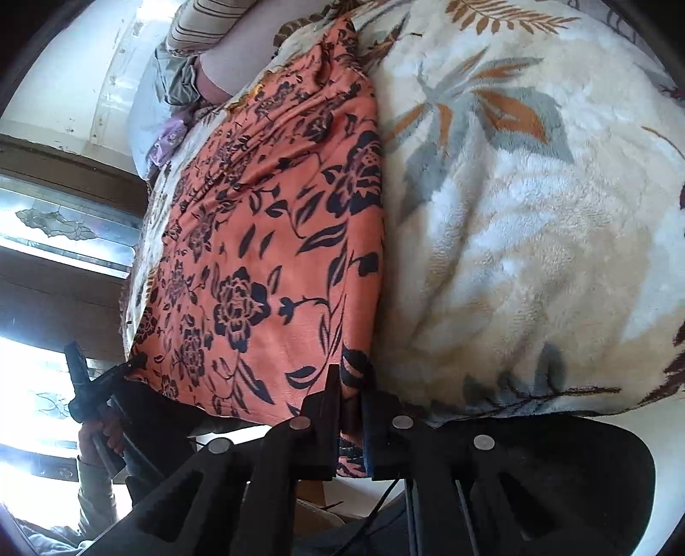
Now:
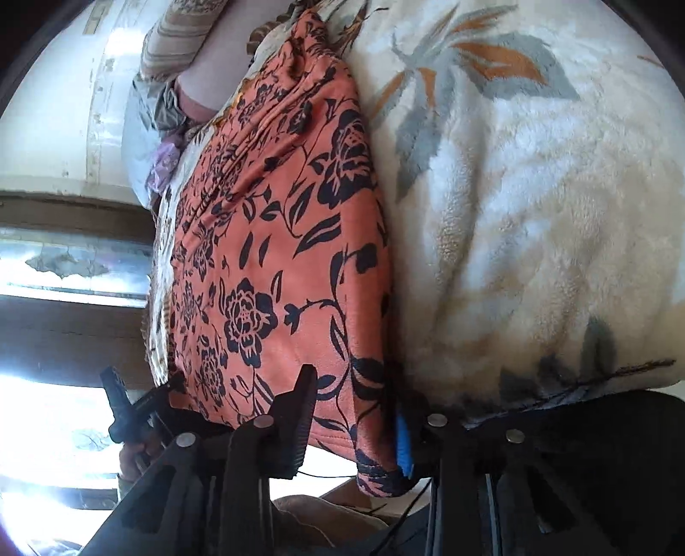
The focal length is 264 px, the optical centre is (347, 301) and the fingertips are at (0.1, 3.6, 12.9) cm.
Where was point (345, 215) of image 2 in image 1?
[353, 226]
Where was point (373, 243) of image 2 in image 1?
[376, 252]
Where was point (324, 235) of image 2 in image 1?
[327, 240]
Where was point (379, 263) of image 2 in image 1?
[378, 270]
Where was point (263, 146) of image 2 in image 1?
[276, 144]
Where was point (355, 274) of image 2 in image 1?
[357, 277]
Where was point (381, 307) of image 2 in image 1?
[375, 310]
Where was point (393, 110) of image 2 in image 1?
[407, 139]
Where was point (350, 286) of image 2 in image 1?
[351, 287]
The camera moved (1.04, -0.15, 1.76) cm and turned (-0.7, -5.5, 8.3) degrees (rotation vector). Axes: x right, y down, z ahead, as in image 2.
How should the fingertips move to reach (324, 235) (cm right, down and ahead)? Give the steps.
In image 1: (327, 240)
Lens distortion: small
With the camera's turn undone = (327, 240) rotated by (0.7, 5.5, -8.3) degrees = (343, 239)
Shift in x = 343 - 324 = 19 px
Pixels from centre = 343 - 347 = -4 px
Depth = (focal length * move right - pixels from centre * move ahead) / shift = (264 * 1.04 - (-4) * 1.76) / 19 = (274.56 - (-7.04)) / 19 = 281.6 / 19 = 14.8 cm
Right of the camera = (x - centre x) * depth / focal length = (324 - 347) * 14.8 / 264 = -1.3 cm
Down from the camera = (y - centre y) * depth / focal length = (235 - 301) * 14.8 / 264 = -3.7 cm
From the fingertips = (right, down, depth) - fingertips = (-1.3, -3.7, 14.8) - (0.1, 3.6, 12.9) = (-1.4, -7.3, 1.9) cm
Between the fingers? no
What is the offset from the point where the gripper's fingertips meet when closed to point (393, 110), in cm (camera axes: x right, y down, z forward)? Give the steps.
In image 1: (407, 139)
Lens distortion: too large to triangulate
Estimated depth ≈ 11.8 cm
Right of the camera ≈ 2.6 cm
Down from the camera ≈ -10.7 cm
From the fingertips = (right, down, depth) - fingertips = (2.6, -10.7, 11.8) - (0.1, 3.6, 12.9) = (2.5, -14.3, -1.1) cm
Between the fingers? no
